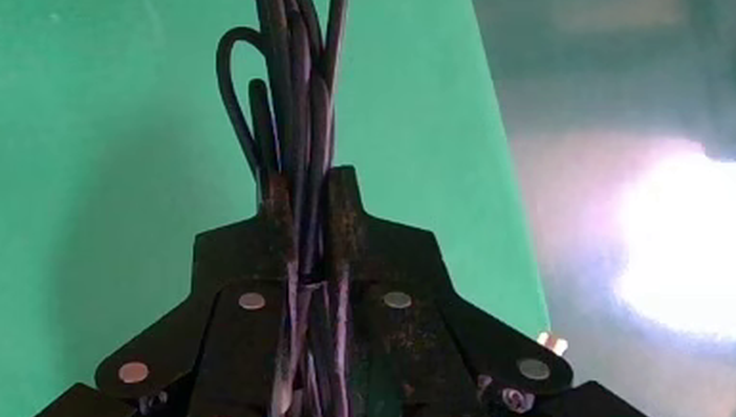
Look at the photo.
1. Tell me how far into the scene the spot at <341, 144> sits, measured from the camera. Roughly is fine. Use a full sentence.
Looking through the camera, the spot at <341, 144> is about 36 cm away.
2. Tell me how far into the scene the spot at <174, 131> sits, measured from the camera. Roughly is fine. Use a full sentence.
Looking through the camera, the spot at <174, 131> is about 31 cm away.
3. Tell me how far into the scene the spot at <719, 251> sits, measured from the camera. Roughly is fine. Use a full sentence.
Looking through the camera, the spot at <719, 251> is about 53 cm away.
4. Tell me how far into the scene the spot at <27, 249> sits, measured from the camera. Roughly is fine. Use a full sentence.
Looking through the camera, the spot at <27, 249> is about 28 cm away.
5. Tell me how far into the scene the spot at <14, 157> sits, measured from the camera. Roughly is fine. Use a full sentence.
Looking through the camera, the spot at <14, 157> is about 28 cm away.
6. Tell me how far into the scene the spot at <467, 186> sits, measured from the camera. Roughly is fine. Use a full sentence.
Looking through the camera, the spot at <467, 186> is about 41 cm away.
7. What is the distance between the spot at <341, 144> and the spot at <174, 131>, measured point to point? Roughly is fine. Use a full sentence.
The vector from the spot at <341, 144> to the spot at <174, 131> has a length of 8 cm.
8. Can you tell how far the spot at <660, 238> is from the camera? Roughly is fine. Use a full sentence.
The spot at <660, 238> sits 50 cm from the camera.
